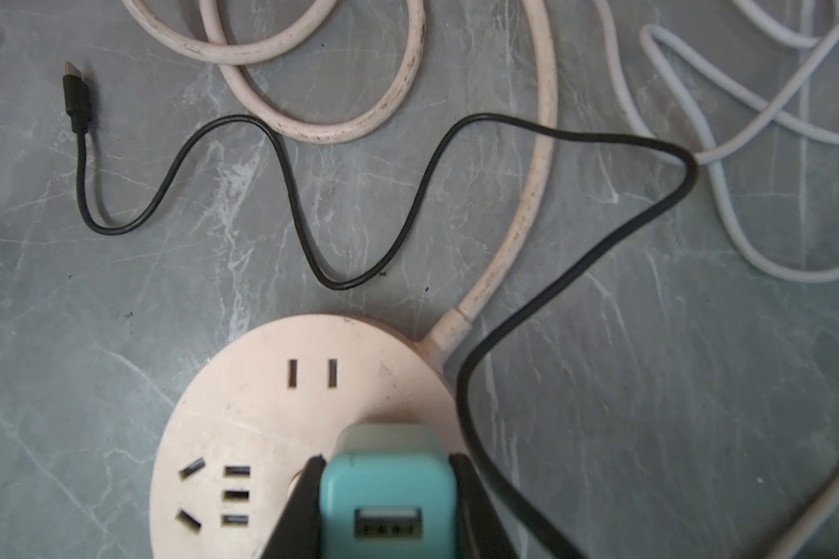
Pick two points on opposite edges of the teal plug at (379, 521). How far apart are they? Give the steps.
Physical size ≈ 2.4 cm
Edges: (323, 521), (455, 521)
Size in pixels = 455 − 323 = 132 px
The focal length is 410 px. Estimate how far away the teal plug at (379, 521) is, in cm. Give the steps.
Distance = focal length × physical size ÷ size in pixels = 410 × 2.4 ÷ 132 = 7.5 cm
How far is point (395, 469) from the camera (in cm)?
7.6
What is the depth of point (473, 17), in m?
0.174
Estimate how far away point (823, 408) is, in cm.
13.9
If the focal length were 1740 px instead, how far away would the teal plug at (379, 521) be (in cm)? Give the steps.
Distance = focal length × physical size ÷ size in pixels = 1740 × 2.4 ÷ 132 = 31.6 cm
